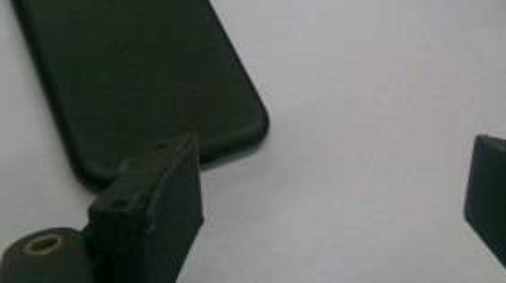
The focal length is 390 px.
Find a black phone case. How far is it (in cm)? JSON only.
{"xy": [142, 74], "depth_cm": 15.3}
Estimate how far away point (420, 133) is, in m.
0.211
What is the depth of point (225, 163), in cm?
16.2
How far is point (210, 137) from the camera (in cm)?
15.4
